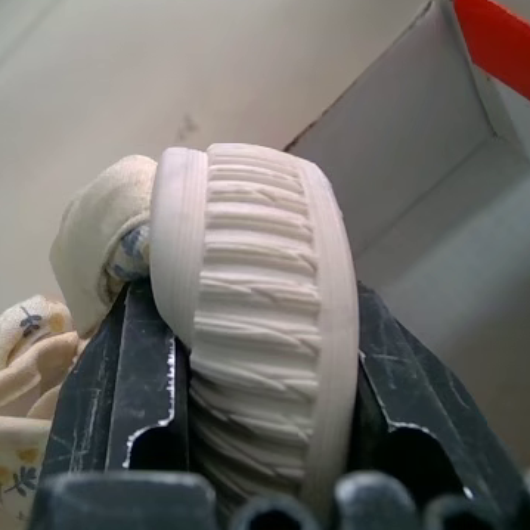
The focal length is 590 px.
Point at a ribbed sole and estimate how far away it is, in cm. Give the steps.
Location: (251, 269)
Opposite edges: (180, 335), (358, 323)
Size in the image = sqrt((358 - 180)^2 + (335 - 323)^2) = 178 px
Actual size: about 2.0 cm
Distance from the camera = focal length * actual size / size in the image = 590 * 2.0 / 178 = 6.6 cm
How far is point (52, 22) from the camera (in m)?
0.313
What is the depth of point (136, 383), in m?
0.062
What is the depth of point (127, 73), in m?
0.273
